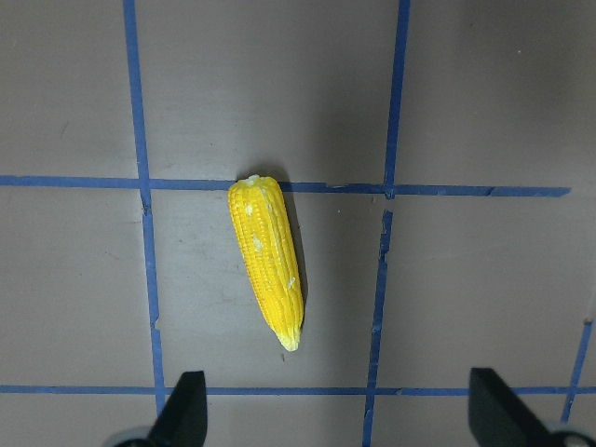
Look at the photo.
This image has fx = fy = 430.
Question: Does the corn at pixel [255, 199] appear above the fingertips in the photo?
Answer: yes

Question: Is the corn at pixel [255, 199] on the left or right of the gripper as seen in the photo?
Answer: left

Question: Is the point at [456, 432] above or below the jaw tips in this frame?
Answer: below

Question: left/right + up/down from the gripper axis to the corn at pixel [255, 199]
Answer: 5.3 cm left, 5.5 cm up

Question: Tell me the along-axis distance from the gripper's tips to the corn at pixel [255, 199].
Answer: 22.0 cm

